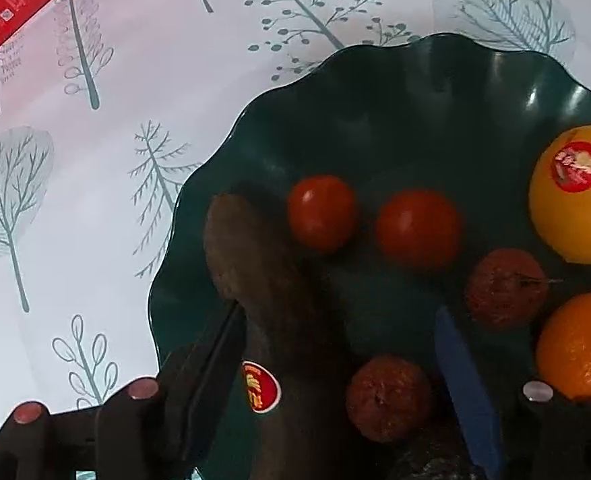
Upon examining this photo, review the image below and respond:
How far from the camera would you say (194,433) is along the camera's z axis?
0.248ft

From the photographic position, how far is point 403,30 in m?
0.195

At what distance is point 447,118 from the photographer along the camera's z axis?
168 mm

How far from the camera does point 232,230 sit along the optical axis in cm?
14.8

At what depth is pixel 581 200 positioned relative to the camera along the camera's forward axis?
114 mm

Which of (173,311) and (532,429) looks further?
(173,311)

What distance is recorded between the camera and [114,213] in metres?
0.198

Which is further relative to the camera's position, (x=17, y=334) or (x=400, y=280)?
(x=17, y=334)

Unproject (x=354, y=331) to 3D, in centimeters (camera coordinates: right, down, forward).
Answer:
(2.3, 3.6, 15.8)

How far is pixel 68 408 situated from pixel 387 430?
0.520 feet

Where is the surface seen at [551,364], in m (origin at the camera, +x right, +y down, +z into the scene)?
(0.087, 0.045, 0.119)

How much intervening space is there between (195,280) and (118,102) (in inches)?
5.04

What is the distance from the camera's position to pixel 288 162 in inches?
6.67

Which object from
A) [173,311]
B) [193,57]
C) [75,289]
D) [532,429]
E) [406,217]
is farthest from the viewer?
[193,57]

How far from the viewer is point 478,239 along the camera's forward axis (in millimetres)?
157

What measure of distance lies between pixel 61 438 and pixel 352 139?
153 mm

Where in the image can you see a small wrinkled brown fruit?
(389, 398)

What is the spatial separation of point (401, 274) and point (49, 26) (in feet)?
1.021

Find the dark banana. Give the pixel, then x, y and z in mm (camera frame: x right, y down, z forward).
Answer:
(271, 322), at (-8, 27, 135)
